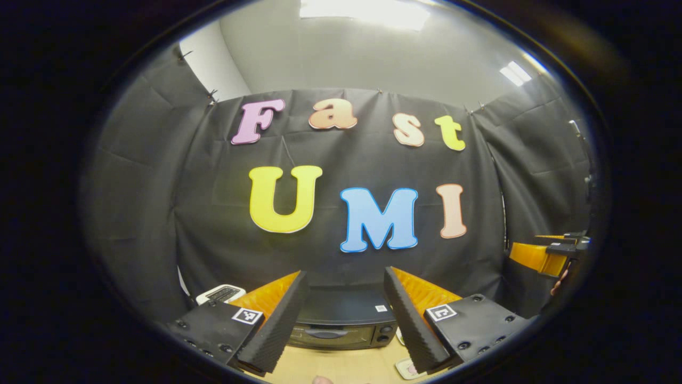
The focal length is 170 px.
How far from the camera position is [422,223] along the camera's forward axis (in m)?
0.746

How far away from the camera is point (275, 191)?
28.92 inches

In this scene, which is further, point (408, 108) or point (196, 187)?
point (408, 108)

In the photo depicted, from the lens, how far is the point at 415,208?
2.487ft

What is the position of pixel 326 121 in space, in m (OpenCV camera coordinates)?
(-0.074, -0.430, 0.805)

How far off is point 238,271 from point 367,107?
3.939 ft

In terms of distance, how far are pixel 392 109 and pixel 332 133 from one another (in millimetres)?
414

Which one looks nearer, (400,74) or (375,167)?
(375,167)

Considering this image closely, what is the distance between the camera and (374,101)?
2.800 ft

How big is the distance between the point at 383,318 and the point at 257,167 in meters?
0.864

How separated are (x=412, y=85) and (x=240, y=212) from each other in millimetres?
2529

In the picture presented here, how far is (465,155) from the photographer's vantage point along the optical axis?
0.809m

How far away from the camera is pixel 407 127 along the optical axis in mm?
825

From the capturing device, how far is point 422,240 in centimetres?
73.2

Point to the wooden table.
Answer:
[341,365]

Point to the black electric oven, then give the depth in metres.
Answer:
(341,322), 0.345 metres

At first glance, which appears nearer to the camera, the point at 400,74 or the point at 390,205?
the point at 390,205

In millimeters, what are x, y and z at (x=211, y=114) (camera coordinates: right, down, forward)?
(-885, -622, 782)

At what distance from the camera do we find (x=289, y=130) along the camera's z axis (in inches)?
31.51
